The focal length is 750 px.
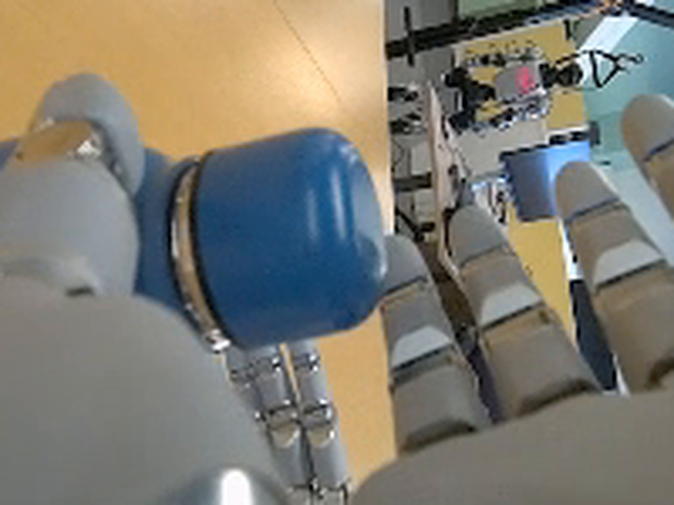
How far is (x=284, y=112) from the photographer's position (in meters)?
0.820

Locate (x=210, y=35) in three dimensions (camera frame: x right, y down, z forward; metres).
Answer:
(-0.113, -0.181, 0.668)

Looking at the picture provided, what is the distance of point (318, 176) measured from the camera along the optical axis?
145 millimetres

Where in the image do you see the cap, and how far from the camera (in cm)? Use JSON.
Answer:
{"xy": [281, 220], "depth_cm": 14.5}

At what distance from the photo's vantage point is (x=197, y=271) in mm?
151

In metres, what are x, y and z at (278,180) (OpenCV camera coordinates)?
(-0.011, -0.013, 0.147)

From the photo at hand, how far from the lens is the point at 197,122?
628 millimetres

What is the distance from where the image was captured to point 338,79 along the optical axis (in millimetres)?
1031

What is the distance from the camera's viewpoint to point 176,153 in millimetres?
588

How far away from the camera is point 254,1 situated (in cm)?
77.7

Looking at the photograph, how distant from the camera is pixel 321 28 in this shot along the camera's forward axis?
0.988 m
